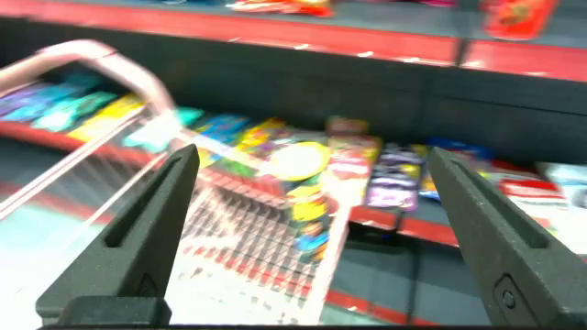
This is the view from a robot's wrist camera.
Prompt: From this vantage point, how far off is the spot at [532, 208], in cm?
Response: Around 67.9 centimeters.

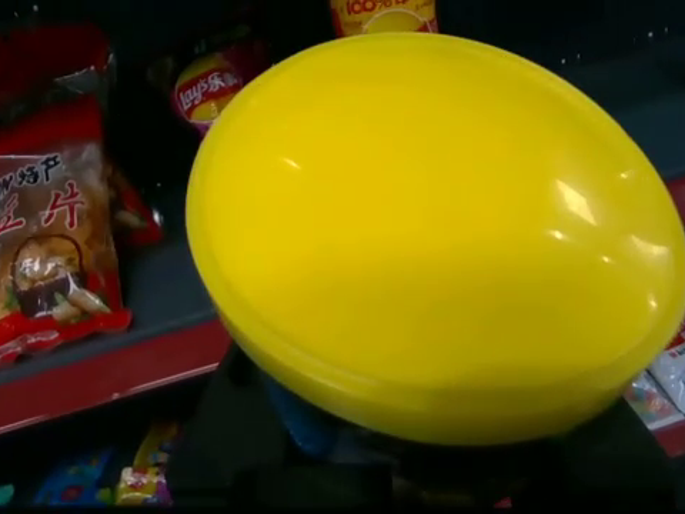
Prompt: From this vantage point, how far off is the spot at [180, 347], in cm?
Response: Around 38.5 centimeters.

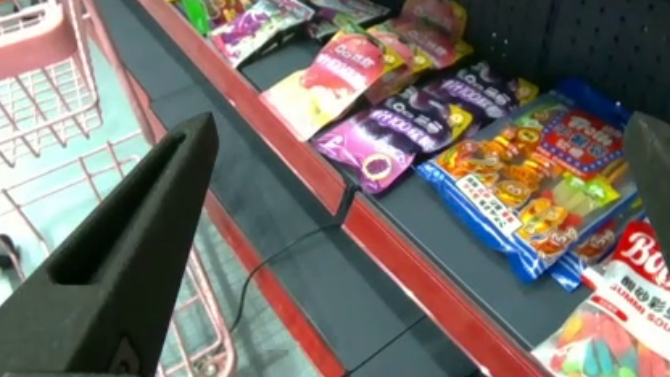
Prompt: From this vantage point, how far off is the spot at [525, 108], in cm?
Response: Around 57.6 centimeters.

